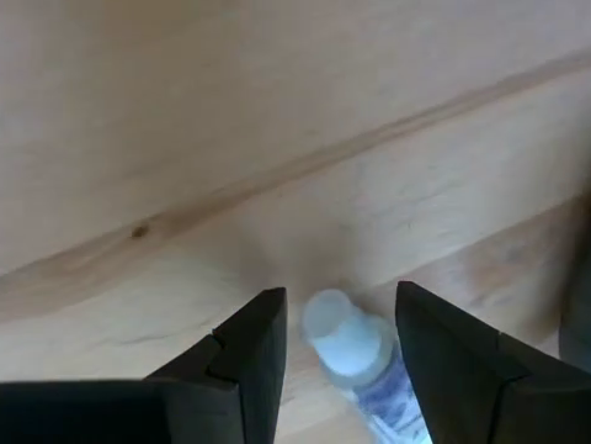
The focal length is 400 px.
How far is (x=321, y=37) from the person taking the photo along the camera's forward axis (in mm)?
89

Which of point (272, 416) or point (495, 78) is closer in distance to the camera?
point (272, 416)

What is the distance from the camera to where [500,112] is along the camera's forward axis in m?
0.11

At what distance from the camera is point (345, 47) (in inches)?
3.60

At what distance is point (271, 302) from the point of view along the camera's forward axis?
9.1cm

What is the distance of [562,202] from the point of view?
0.439 ft

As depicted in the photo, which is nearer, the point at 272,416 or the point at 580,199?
the point at 272,416

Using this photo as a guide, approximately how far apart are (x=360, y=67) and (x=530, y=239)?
0.295 feet

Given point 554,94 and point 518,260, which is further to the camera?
point 518,260

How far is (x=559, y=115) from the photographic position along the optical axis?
4.64 inches

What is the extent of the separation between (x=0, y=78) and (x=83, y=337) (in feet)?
0.21

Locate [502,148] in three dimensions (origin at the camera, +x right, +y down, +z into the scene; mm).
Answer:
(62, -22, 117)

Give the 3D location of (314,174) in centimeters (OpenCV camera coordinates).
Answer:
(0.5, -1.2, 10.3)

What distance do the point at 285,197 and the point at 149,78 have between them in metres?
0.04

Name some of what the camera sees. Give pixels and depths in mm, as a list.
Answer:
- white tube (350, 352): 112 mm

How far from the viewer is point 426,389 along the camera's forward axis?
8.5 centimetres

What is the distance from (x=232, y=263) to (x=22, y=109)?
5.7cm

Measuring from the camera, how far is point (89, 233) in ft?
0.30
